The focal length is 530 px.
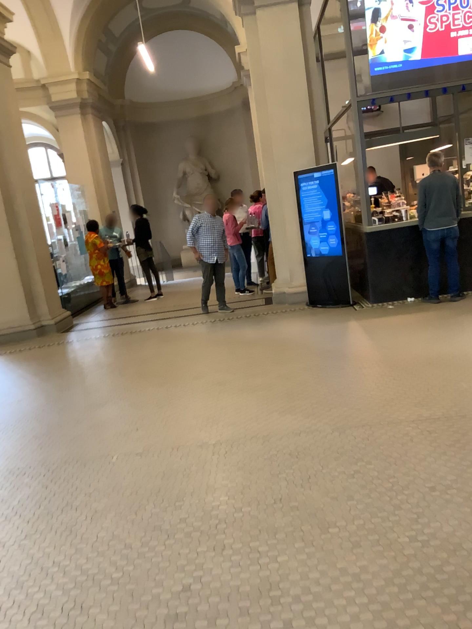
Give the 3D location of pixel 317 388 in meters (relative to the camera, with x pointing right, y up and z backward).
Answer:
(0.62, -0.58, -4.07)

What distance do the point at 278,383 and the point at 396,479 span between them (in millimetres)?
1742

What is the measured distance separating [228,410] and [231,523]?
1.42 metres

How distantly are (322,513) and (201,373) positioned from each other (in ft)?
8.27

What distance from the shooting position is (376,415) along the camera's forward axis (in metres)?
3.43

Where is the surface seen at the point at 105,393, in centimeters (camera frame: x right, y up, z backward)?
(-116, -71, -468)

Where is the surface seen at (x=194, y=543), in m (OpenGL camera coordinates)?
(-0.19, -1.04, -2.38)

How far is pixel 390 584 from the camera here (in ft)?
6.45

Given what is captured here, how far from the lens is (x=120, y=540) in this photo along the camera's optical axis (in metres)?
2.48

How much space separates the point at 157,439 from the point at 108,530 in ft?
3.29

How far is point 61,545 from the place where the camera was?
8.23 ft

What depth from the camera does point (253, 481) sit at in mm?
2830

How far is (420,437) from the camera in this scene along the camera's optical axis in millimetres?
3037

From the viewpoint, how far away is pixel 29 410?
14.7 ft

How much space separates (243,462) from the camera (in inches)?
121

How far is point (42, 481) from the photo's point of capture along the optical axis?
125 inches

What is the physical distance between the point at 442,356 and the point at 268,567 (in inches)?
108
